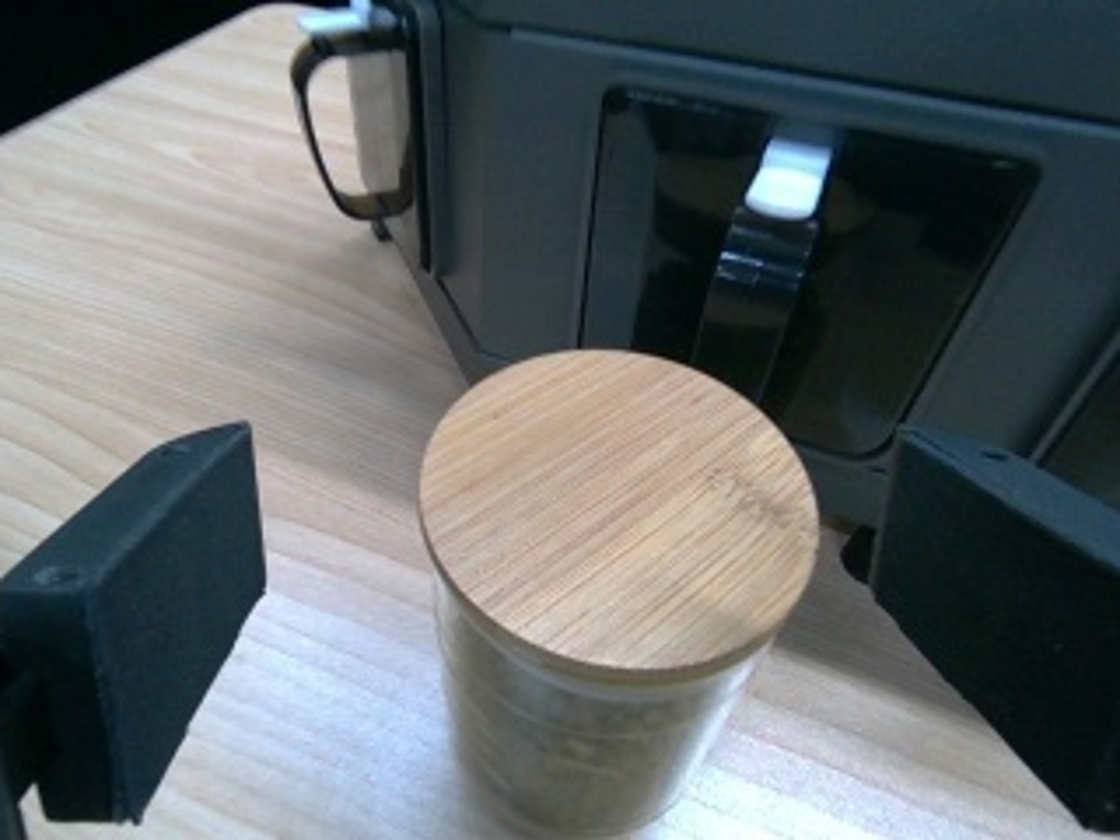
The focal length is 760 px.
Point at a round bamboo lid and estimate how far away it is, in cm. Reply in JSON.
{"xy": [621, 523], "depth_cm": 12.4}
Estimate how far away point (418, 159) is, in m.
0.210
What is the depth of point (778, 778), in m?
0.179
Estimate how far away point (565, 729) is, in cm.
13.0
